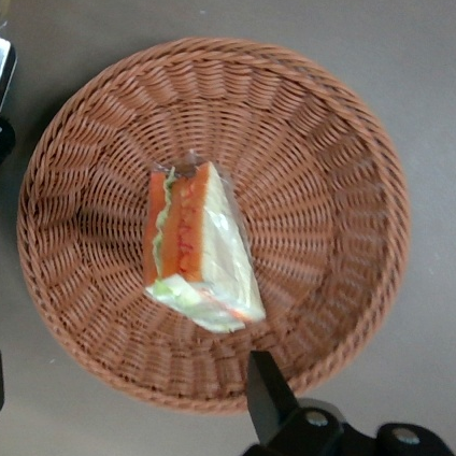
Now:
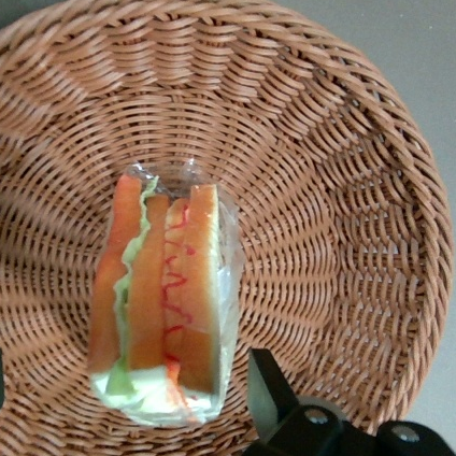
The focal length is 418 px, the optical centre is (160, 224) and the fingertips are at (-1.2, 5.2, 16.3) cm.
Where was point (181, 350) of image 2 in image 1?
[187, 265]
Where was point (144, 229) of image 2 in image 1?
[167, 204]
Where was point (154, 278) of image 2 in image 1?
[174, 231]
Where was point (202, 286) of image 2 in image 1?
[199, 228]
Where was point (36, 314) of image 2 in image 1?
[128, 275]
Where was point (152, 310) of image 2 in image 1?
[172, 248]
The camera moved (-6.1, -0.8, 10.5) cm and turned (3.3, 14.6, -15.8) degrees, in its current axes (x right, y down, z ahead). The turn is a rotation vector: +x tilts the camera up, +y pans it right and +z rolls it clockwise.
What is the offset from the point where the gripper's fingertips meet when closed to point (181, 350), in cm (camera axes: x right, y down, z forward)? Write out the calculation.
Match in image 1: (187, 265)
Lens distortion: small
Without the rotation = (187, 265) rotated by (-3.3, -14.6, 15.8) degrees = (65, 281)
Parallax in x = 65 - 181 = -116 px
Pixels from centre = 65 - 160 = -95 px
Depth = (focal length · move right - pixels from centre · move ahead) / parallax = (418 · (-6.1) - (-95) · 10.5) / (-116) = (-2549.8 - (-997.5)) / (-116) = -1552.3 / (-116) = 13.4 cm
Right of the camera = (x - centre x) · depth / focal length = (181 - 160) · 13.4 / 418 = 0.7 cm
Down from the camera = (y - centre y) · depth / focal length = (350 - 224) · 13.4 / 418 = 4.0 cm
Offset = (right, down, depth) - fingertips = (0.7, 4.0, 13.4) - (-1.2, 5.2, 16.3) = (1.9, -1.2, -2.9) cm
If I closed now, would that point be between the fingertips? maybe
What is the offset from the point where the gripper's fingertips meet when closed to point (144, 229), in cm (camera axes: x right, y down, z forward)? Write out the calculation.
Match in image 1: (167, 204)
Lens distortion: small
Without the rotation = (167, 204) rotated by (-3.3, -14.6, 15.8) degrees = (62, 215)
Parallax in x = 62 - 144 = -82 px
Pixels from centre = 62 - 160 = -98 px
Depth = (focal length · move right - pixels from centre · move ahead) / parallax = (418 · (-6.1) - (-98) · 10.5) / (-82) = (-2549.8 - (-1029)) / (-82) = -1520.8 / (-82) = 18.5 cm
Right of the camera = (x - centre x) · depth / focal length = (144 - 160) · 18.5 / 418 = -0.7 cm
Down from the camera = (y - centre y) · depth / focal length = (229 - 224) · 18.5 / 418 = 0.2 cm
Offset = (right, down, depth) - fingertips = (-0.7, 0.2, 18.5) - (-1.2, 5.2, 16.3) = (0.5, -5.0, 2.2) cm
If I closed now, would that point be between the fingertips? no
